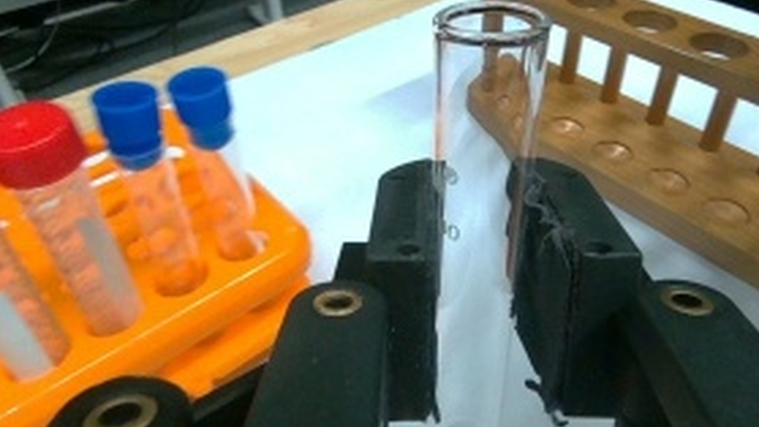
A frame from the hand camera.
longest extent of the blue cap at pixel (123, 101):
2.2 cm
